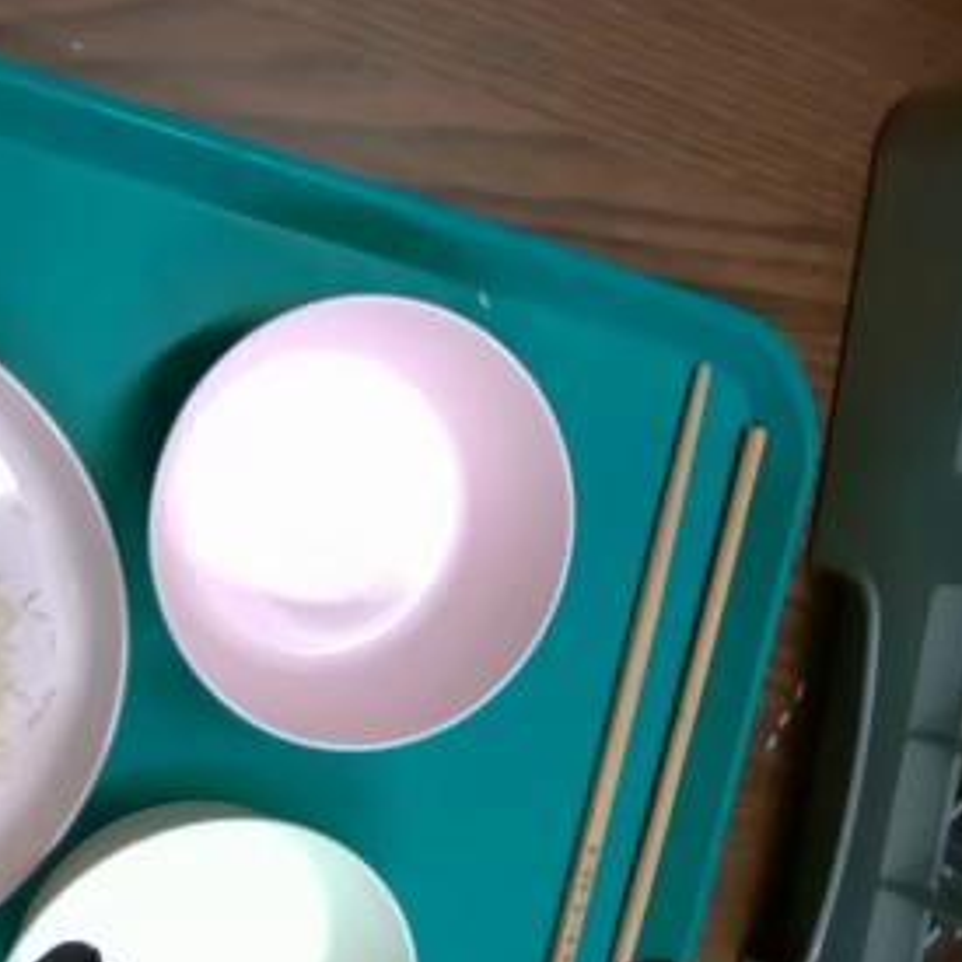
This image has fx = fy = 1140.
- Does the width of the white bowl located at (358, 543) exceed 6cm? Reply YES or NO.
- YES
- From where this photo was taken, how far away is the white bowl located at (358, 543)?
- About 34.4cm.
